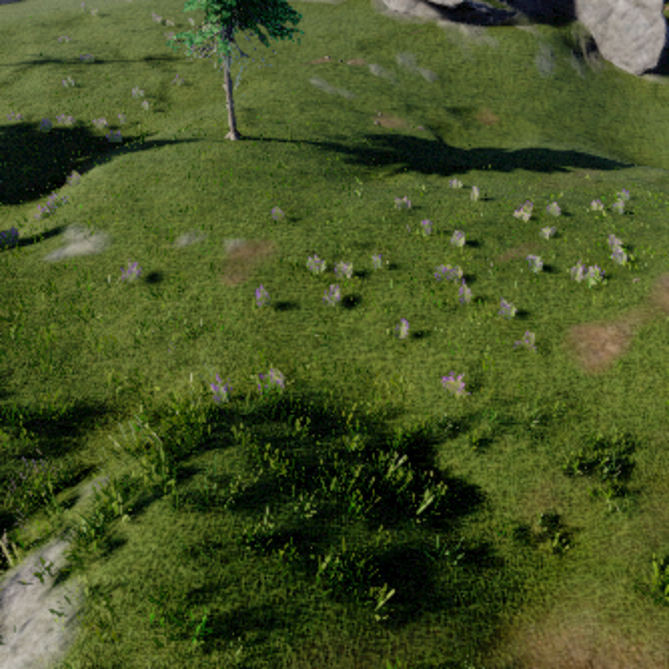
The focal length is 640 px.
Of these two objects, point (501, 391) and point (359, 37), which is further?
point (359, 37)

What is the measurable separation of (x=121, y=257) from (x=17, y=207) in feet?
27.1

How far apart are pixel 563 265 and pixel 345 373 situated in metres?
8.18

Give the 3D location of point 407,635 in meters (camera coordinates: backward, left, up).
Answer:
(-11.30, -1.31, -4.80)

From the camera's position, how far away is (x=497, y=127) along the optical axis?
3628cm

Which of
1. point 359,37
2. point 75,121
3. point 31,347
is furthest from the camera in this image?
point 359,37

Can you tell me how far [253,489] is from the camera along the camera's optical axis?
526 inches

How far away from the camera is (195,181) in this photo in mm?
25150

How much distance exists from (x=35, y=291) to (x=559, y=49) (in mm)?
39017

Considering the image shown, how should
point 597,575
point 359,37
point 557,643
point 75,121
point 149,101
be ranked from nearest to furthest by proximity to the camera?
1. point 557,643
2. point 597,575
3. point 75,121
4. point 149,101
5. point 359,37

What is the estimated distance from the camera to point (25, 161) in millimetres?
29698

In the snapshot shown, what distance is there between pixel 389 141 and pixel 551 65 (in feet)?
60.9

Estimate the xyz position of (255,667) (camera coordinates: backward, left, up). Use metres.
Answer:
(-10.55, 0.99, -4.70)

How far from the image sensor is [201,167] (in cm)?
2607

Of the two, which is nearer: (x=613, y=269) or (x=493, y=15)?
(x=613, y=269)

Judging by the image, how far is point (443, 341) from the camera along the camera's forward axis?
17.7 meters

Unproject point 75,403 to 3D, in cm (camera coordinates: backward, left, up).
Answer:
(-1718, 595, -145)

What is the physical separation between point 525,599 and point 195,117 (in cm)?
2718

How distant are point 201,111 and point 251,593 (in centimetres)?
2700

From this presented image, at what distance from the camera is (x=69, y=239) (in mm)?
22375

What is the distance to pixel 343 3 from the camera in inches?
1824

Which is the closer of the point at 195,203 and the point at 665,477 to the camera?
the point at 665,477

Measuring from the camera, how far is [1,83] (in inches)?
1397
